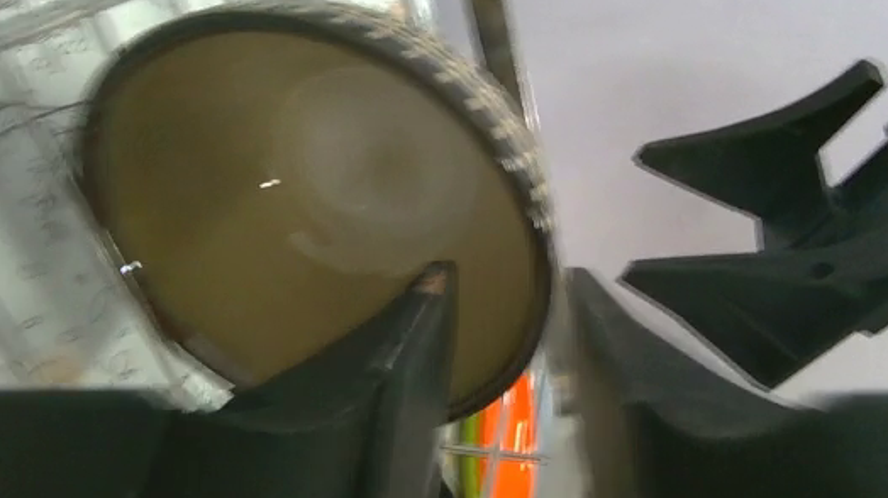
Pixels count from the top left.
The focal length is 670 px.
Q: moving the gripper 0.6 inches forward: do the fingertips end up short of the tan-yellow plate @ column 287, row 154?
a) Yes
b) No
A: a)
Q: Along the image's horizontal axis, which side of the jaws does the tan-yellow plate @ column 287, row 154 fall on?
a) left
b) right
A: a)
